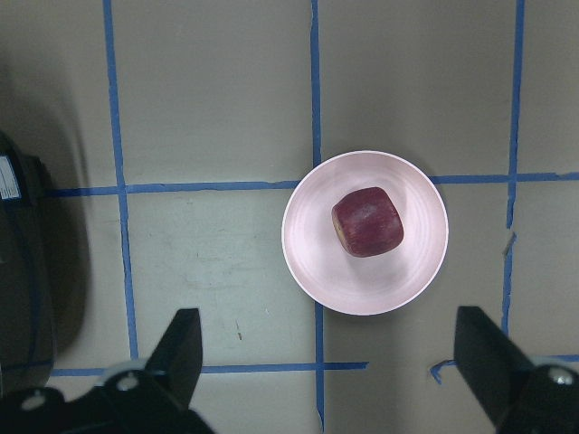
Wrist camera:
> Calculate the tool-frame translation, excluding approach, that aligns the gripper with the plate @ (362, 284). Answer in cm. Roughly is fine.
right 6, down 12
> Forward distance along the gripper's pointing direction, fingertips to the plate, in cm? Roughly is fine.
35
